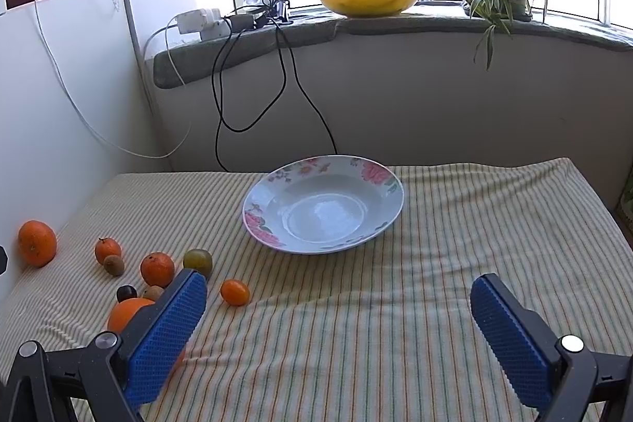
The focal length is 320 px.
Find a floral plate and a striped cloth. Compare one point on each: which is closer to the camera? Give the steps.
Floral plate: at (329, 203), depth: about 37.2 cm
Striped cloth: at (353, 397), depth: about 18.5 cm
Comparison: 18.5 < 37.2
Closer to the camera: striped cloth
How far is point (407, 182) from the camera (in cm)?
39.7
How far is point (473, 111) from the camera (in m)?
0.549
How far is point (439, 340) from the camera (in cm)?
21.4
